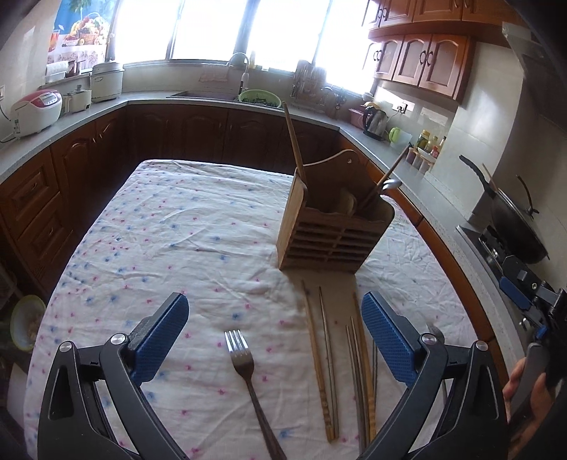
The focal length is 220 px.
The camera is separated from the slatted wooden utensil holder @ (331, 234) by 11.6 inches.
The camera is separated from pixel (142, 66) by 49.0 inches.
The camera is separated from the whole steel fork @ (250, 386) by 7.5 inches.
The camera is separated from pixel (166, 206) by 15.1 inches.
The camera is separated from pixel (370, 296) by 4.0 inches.
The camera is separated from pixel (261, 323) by 10.2 inches.
